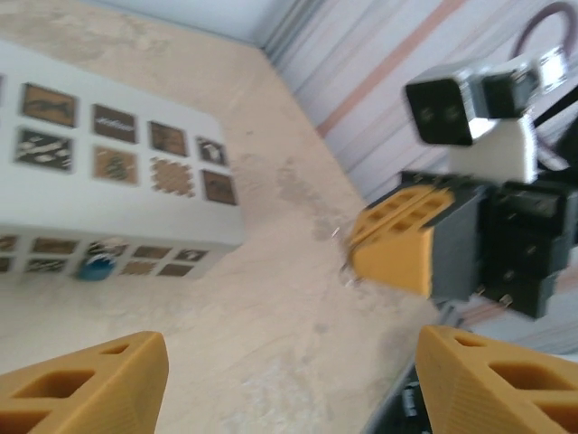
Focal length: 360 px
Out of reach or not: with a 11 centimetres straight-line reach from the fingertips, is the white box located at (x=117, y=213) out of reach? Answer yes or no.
yes

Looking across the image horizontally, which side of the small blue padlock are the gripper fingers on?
right

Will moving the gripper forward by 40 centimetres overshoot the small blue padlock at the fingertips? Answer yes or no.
yes

